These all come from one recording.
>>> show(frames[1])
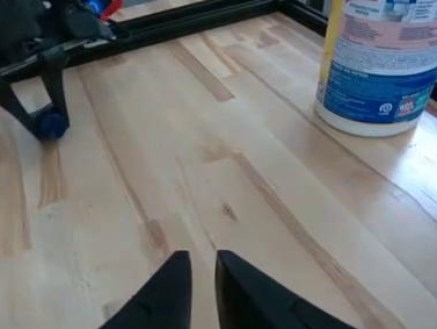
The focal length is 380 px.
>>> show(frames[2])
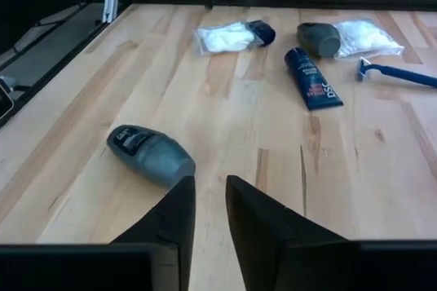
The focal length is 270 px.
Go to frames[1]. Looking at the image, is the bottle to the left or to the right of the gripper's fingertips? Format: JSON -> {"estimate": "right"}
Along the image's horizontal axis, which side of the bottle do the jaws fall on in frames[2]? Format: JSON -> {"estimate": "right"}
